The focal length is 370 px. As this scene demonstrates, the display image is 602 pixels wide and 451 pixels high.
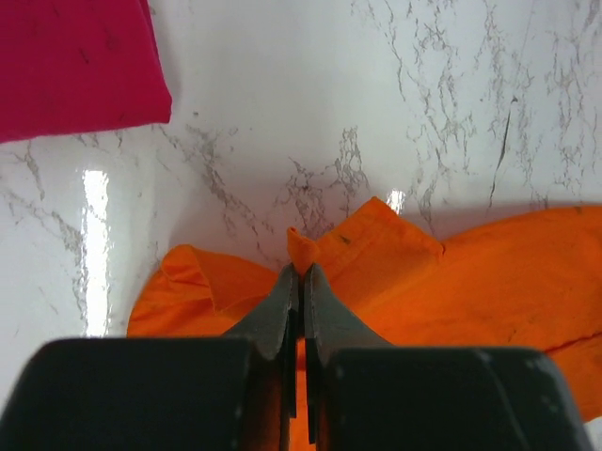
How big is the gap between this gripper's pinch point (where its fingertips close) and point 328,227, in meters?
0.138

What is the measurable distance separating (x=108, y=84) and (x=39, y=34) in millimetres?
31

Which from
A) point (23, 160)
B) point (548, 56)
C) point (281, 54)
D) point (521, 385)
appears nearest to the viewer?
point (521, 385)

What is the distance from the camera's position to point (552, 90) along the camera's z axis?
0.330 metres

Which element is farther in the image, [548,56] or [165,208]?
[548,56]

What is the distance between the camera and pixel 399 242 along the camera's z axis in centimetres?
28.9

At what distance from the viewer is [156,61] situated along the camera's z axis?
184 millimetres

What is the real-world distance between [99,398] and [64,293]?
244mm

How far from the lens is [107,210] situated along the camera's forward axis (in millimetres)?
228

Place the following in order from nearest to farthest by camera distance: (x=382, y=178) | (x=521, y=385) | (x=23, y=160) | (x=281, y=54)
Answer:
(x=521, y=385) < (x=23, y=160) < (x=281, y=54) < (x=382, y=178)

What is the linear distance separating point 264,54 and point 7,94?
5.52 inches

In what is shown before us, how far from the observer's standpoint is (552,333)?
0.406 m

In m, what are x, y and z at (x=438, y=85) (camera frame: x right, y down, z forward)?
(0.104, -0.111, 0.288)

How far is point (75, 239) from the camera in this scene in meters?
0.226

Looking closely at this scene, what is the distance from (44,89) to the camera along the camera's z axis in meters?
0.166

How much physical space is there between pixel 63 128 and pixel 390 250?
0.727 feet

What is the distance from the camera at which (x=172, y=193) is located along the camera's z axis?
0.239m

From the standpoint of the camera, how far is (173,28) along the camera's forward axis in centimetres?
21.6

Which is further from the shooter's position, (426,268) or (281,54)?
(426,268)

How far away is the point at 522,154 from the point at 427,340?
0.193m

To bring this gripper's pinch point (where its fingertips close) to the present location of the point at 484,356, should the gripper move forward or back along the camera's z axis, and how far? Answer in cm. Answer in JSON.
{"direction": "back", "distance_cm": 11.6}

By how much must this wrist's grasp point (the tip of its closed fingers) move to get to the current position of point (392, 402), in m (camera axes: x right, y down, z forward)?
(0.009, -0.004, -0.119)

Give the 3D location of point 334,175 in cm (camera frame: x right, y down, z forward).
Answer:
(2.1, -3.9, 27.6)

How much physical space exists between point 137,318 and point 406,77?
0.259 m

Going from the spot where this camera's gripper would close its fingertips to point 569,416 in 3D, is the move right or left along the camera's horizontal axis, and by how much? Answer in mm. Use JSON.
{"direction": "right", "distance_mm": 23}

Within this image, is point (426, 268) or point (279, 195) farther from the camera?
point (426, 268)

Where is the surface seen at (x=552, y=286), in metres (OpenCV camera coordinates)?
(0.259, 0.062, 0.384)
